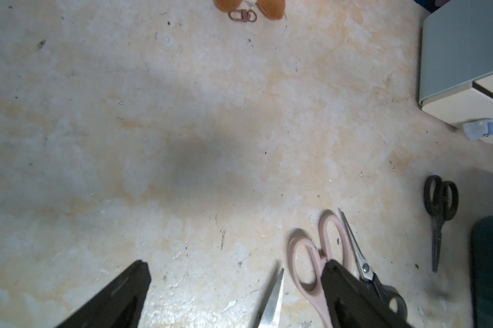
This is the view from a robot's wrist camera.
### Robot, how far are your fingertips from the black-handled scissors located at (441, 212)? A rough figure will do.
The black-handled scissors located at (441, 212) is 0.31 meters away.

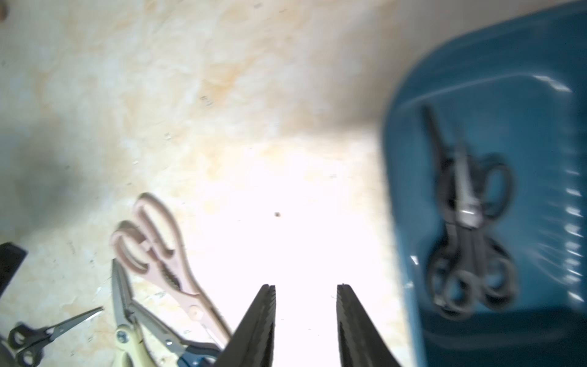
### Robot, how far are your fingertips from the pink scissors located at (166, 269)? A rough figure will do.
The pink scissors located at (166, 269) is 0.20 meters away.

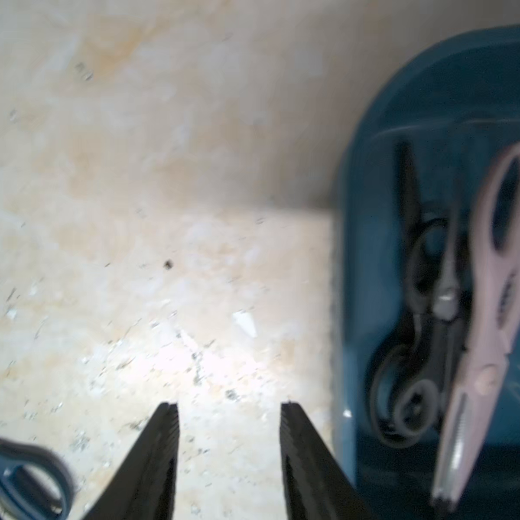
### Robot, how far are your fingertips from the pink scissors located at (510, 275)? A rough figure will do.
The pink scissors located at (510, 275) is 0.17 meters away.

